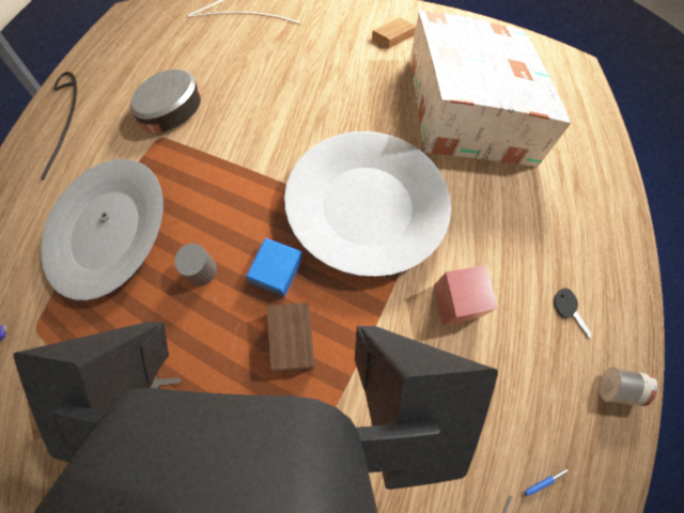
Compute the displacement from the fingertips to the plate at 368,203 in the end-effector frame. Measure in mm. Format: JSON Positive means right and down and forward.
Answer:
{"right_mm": 82, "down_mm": -52, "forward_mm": 176}
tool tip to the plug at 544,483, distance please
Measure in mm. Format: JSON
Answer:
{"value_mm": 281}
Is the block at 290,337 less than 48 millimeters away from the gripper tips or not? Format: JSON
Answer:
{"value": false}
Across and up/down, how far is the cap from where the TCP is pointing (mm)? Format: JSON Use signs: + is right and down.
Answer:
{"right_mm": -66, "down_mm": -7}
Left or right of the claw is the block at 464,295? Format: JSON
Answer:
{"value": "right"}
